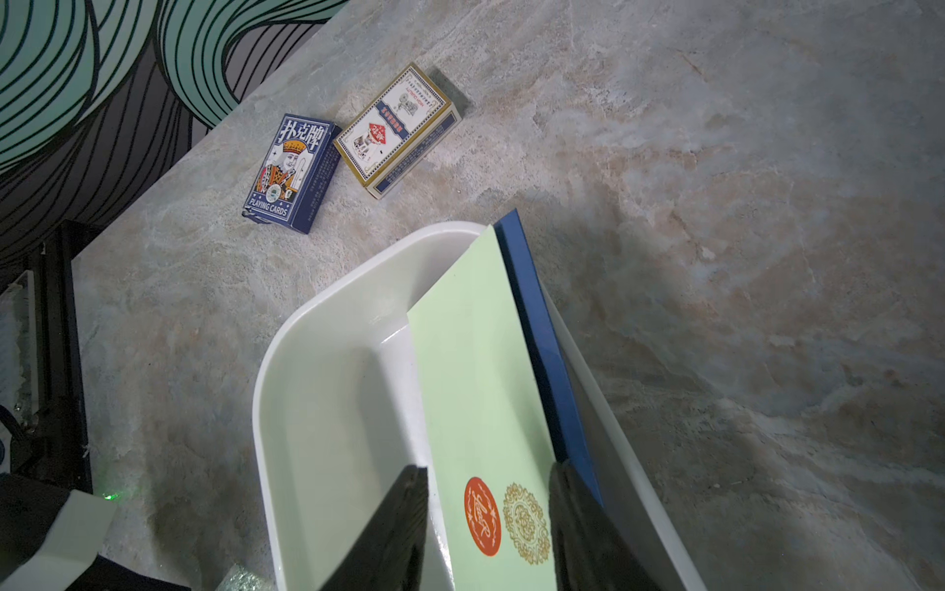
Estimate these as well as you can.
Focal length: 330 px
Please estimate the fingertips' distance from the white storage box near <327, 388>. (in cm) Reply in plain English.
The gap from the gripper tips to the white storage box near <327, 388> is around 15.4 cm.

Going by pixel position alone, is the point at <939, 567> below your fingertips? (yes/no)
Yes.

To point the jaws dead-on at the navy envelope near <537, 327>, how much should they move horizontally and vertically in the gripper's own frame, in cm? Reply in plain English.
In the wrist camera view, aligning the jaws with the navy envelope near <537, 327> takes a move of 1.9 cm right and 2.6 cm up.

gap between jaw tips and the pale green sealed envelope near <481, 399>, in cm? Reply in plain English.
The pale green sealed envelope near <481, 399> is located 4.7 cm from the end effector's fingertips.

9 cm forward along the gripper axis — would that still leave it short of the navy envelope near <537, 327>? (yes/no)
No

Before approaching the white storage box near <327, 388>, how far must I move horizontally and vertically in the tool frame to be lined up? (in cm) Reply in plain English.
Aligning the claw with the white storage box near <327, 388> in the gripper's own frame takes 10.1 cm left and 5.8 cm down.

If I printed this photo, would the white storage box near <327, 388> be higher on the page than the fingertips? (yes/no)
Yes.

